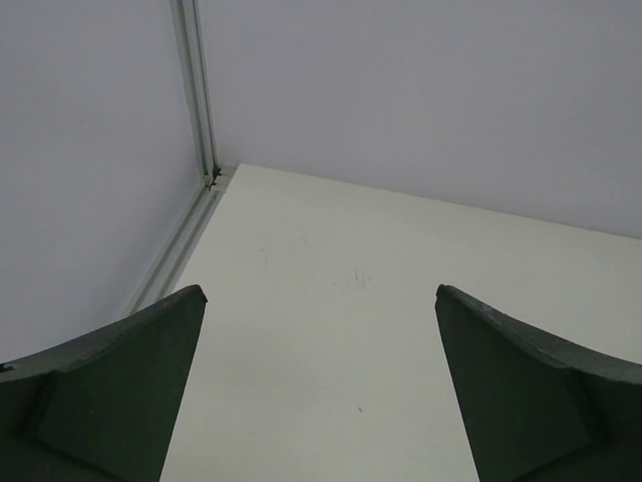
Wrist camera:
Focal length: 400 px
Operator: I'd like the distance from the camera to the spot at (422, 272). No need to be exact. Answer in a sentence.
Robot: It's about 25 in away.
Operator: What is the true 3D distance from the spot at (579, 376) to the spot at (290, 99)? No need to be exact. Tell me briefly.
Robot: Somewhere around 27 in.
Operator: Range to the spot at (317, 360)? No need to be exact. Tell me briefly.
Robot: Close to 21 in.
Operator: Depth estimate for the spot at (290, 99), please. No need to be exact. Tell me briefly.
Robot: 27 in.
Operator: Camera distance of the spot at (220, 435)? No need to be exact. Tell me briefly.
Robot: 18 in.
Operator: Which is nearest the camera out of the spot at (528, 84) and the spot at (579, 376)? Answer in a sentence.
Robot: That would be the spot at (579, 376).
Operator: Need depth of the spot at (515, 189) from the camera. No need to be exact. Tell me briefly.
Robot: 29 in, roughly.
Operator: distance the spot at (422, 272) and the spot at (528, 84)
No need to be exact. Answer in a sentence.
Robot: I get 13 in.
